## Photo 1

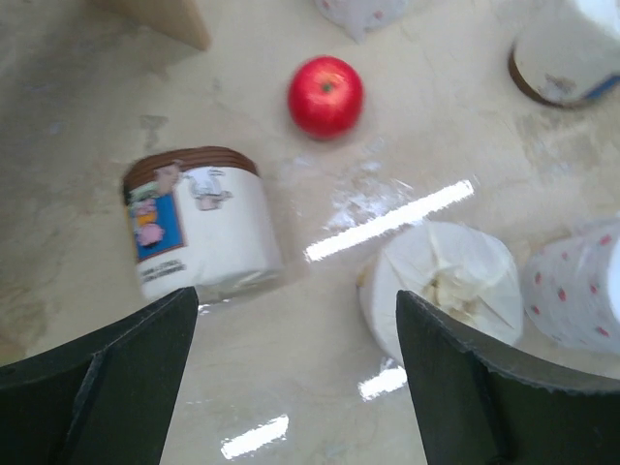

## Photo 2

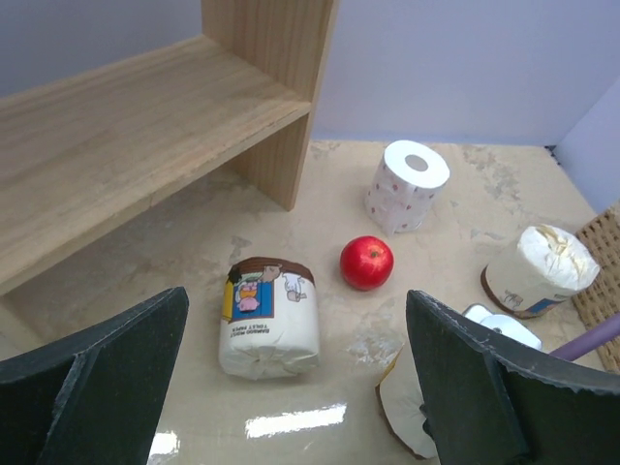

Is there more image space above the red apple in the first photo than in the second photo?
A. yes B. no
B
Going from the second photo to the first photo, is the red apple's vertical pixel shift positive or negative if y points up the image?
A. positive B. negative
A
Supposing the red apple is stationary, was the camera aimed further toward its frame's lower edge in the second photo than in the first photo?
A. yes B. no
B
